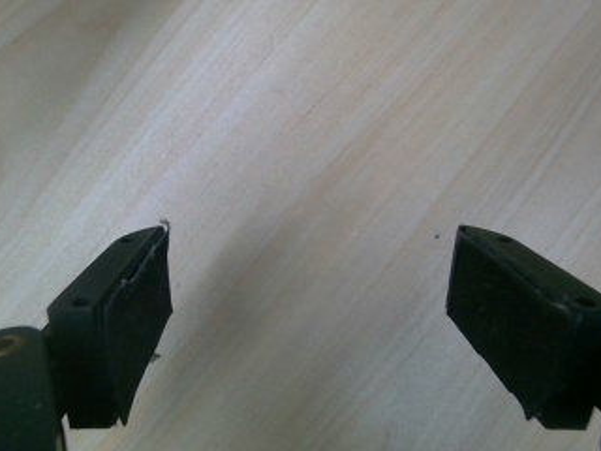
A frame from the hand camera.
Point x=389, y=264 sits 15.2 centimetres from the camera.
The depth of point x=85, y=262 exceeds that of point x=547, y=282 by 6.2 centimetres.
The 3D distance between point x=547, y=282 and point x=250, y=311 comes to 9.5 centimetres.
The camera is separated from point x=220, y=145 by 14.5 centimetres.
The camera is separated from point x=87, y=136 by 13.9 centimetres.
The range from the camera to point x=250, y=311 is 14.5 centimetres.
